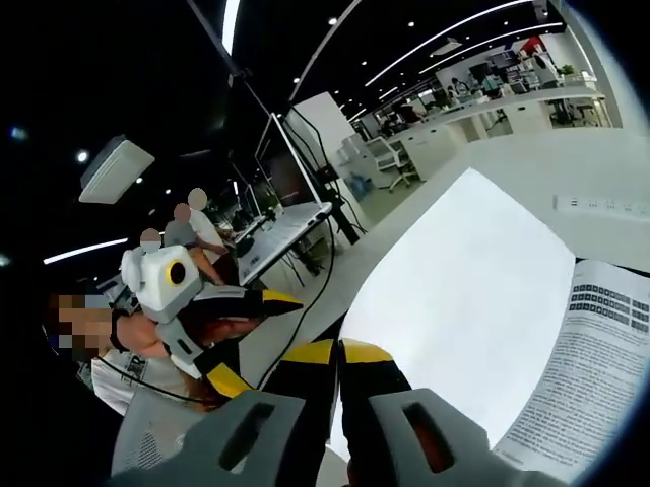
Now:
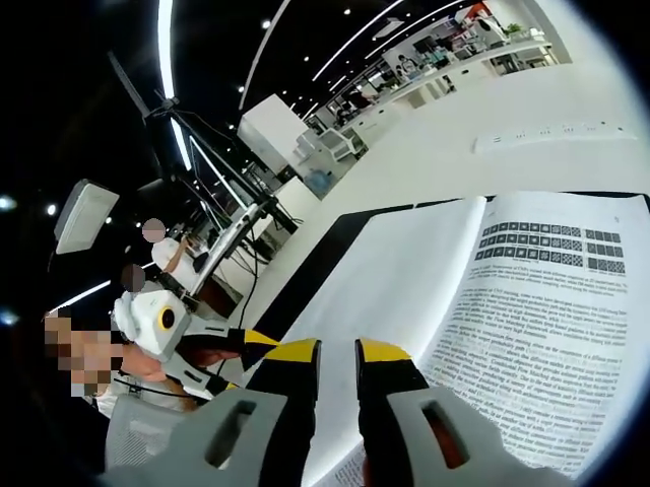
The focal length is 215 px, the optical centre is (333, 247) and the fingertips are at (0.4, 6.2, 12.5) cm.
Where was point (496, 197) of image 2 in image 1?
[582, 259]
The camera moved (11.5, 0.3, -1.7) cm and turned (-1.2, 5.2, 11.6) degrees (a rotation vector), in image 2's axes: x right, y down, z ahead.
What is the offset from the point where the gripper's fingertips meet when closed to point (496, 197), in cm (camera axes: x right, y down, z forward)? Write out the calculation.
Same point in image 1: (582, 259)
Lens distortion: too large to triangulate
Depth ≈ 15.3 cm
Right of the camera ≈ 15.1 cm
Down from the camera ≈ -4.7 cm
From the fingertips = (right, down, depth) - fingertips = (15.1, -4.7, 15.3) - (0.4, 6.2, 12.5) = (14.7, -10.9, 2.8) cm
Is that point where the fingertips would close? no
